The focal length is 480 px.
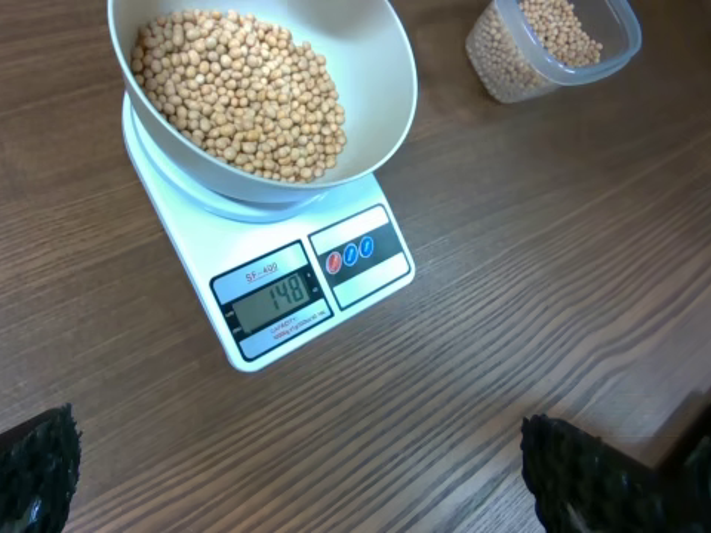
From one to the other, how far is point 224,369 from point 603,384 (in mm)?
330

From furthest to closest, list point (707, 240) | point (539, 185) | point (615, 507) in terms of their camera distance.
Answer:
1. point (707, 240)
2. point (539, 185)
3. point (615, 507)

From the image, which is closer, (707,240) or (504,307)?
(504,307)

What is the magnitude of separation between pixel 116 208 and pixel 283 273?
0.110m

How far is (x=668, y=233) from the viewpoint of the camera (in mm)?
536

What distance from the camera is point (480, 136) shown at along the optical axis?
44.4 centimetres

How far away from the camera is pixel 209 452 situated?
273mm

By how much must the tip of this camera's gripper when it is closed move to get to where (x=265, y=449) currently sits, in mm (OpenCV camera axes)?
(-45, 77, 193)

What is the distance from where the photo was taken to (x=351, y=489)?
307 millimetres

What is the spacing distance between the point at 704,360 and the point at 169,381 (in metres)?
0.512

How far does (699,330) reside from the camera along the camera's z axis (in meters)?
0.515

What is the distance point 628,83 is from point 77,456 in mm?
659

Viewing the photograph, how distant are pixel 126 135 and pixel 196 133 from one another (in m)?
0.056

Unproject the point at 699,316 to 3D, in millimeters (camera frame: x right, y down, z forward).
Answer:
(351, 51, 522)

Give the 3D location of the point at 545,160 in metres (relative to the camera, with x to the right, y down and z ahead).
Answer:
(0.181, -0.101, 0.477)

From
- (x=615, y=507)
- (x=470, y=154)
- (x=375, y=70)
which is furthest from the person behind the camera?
(x=470, y=154)

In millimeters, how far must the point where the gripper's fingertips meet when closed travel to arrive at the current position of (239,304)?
199

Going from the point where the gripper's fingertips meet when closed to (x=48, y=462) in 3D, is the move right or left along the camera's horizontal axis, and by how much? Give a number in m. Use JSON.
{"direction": "left", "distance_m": 0.045}

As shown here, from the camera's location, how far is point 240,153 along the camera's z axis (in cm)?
26.5

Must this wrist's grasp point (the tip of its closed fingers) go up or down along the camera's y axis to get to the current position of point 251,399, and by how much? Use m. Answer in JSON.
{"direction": "down", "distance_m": 0.048}

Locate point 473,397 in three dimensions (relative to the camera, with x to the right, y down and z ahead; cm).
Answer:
(8.7, 9.8, 36.8)

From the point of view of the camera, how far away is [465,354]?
37.5 centimetres

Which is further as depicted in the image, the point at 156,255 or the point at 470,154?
the point at 470,154

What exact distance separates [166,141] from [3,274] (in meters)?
0.126

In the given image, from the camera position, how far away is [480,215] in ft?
1.374

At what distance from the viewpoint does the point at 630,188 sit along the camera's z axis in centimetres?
52.6
